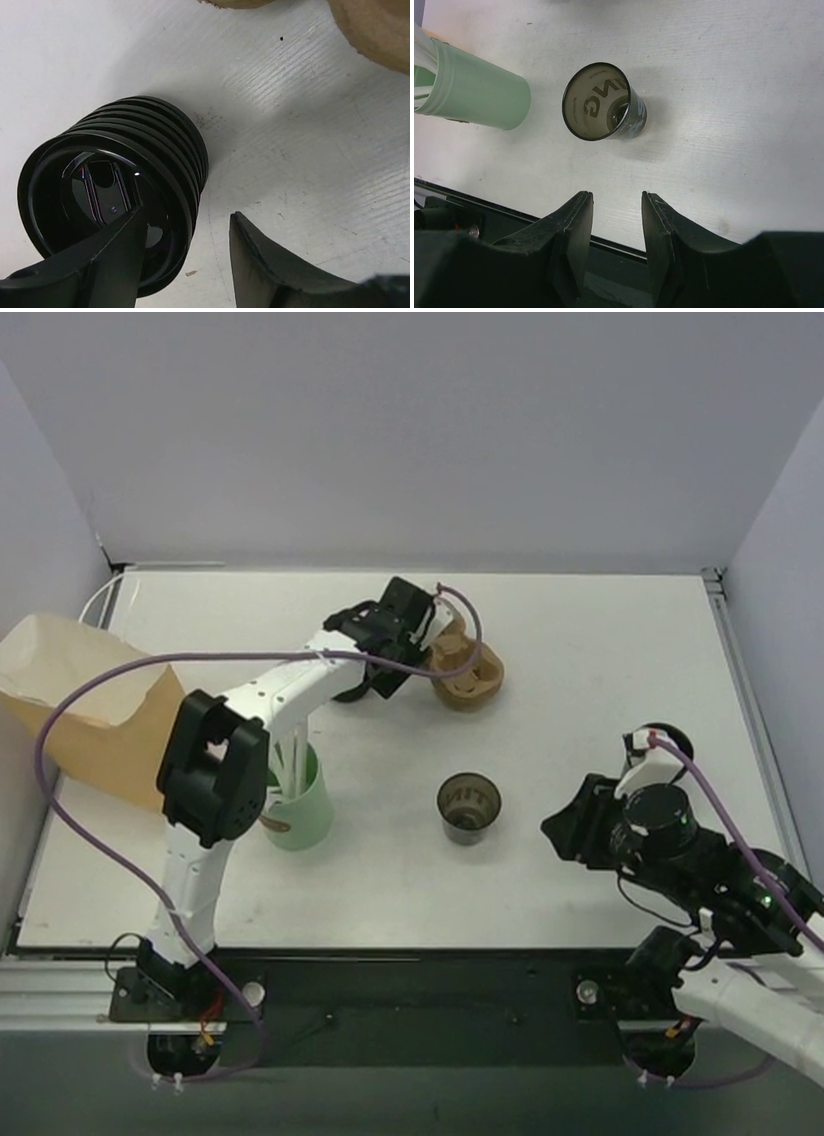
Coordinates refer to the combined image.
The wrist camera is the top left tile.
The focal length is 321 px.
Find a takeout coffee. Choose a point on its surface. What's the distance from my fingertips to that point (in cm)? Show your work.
Where the fingertips would meet: at (187, 216), depth ≈ 14.9 cm
Takeout coffee: at (154, 143), depth ≈ 14.7 cm
Forward = object depth − fingertip depth = 14.7 − 14.9 = -0.2 cm
Right of the fingertips ≈ -1.5 cm
Down from the fingertips ≈ -3.4 cm
Total distance = √(forward² + right² + down²) = √((-0.2)² + (-1.5)² + (-3.4)²) = 3.7 cm
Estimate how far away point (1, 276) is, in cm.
39.7
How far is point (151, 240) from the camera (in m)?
0.163
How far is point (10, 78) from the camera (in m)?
0.280
